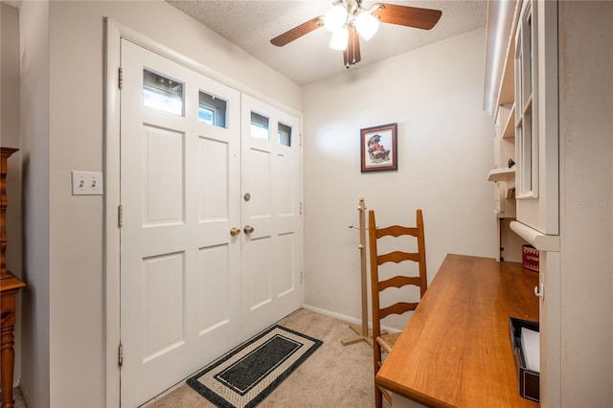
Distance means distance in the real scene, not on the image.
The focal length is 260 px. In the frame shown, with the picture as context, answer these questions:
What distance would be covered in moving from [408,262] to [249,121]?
6.05 feet

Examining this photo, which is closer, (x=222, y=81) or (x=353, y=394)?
(x=353, y=394)

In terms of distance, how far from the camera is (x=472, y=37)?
1.95 m

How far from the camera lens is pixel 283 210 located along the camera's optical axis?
2611 millimetres

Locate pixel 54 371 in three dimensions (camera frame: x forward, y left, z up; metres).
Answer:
(1.22, 1.20, -0.80)

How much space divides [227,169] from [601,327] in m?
2.01

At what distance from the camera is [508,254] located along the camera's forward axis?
69.8 inches

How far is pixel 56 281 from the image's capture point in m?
1.23

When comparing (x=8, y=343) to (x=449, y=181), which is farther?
(x=449, y=181)

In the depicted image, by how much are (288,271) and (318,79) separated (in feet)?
6.71

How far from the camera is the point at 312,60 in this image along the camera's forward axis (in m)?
2.37

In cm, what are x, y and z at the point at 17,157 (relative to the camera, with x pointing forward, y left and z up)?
(167, 188, 30)

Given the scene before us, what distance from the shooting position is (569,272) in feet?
1.52

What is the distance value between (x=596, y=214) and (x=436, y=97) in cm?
198

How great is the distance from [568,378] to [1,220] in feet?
7.97

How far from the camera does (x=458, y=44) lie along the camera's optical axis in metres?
2.01

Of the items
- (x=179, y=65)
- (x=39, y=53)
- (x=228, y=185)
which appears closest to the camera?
(x=39, y=53)

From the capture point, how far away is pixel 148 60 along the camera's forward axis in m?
1.55

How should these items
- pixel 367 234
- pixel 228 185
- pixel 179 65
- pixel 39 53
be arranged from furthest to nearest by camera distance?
pixel 367 234
pixel 228 185
pixel 179 65
pixel 39 53

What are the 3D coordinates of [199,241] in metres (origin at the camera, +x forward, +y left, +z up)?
(1.83, 0.76, -0.27)

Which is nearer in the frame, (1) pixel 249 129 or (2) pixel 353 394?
(2) pixel 353 394

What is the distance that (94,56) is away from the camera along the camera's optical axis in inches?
52.7

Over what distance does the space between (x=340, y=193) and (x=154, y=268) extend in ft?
5.63
